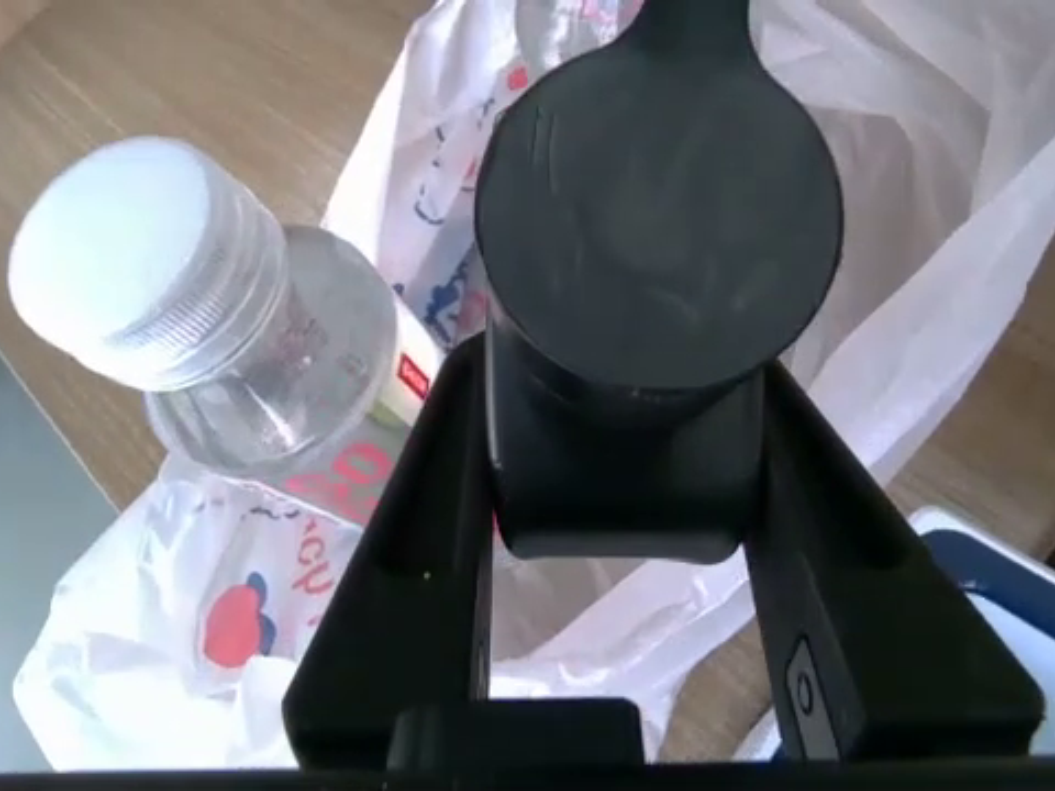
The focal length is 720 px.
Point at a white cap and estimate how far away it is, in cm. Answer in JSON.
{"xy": [146, 262], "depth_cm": 11.0}
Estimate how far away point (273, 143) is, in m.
0.388
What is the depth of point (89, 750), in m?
0.163
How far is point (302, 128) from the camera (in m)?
0.387
